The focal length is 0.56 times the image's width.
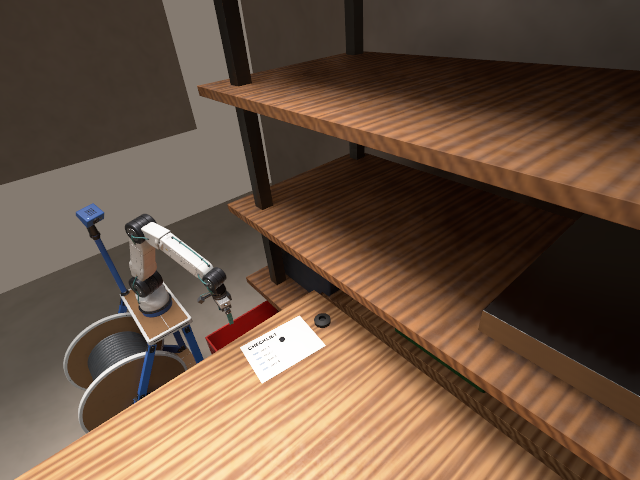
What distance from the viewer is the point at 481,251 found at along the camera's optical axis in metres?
1.696

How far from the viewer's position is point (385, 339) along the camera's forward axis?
190.2 cm

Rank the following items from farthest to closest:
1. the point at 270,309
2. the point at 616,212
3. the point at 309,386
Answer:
1. the point at 270,309
2. the point at 309,386
3. the point at 616,212

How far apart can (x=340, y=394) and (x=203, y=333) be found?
1753 millimetres

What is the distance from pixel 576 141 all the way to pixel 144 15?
7.631 m

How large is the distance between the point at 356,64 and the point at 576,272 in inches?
58.61

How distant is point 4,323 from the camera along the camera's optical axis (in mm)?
3305

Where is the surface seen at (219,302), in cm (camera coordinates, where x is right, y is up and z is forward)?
(-45.0, -28.0, 163.4)

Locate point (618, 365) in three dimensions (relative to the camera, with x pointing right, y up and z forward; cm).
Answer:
(84.5, -35.5, 103.3)

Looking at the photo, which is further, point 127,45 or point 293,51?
point 127,45

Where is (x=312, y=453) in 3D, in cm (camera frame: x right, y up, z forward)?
(-2.9, -83.1, 142.0)

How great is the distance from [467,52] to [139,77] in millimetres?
6438

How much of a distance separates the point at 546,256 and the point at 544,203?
106.8cm

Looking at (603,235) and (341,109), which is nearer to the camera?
(341,109)

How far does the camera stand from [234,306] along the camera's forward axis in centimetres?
324.8

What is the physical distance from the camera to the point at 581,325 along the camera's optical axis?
115.7 centimetres

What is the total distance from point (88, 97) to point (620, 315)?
772.0cm

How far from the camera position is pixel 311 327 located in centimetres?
195.0

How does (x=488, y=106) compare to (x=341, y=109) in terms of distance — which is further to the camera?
(x=341, y=109)

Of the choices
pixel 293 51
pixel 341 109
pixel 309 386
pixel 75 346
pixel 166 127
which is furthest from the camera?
pixel 166 127

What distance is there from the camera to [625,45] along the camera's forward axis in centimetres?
172.5

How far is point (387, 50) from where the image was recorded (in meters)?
2.736

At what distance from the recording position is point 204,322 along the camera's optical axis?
3116mm
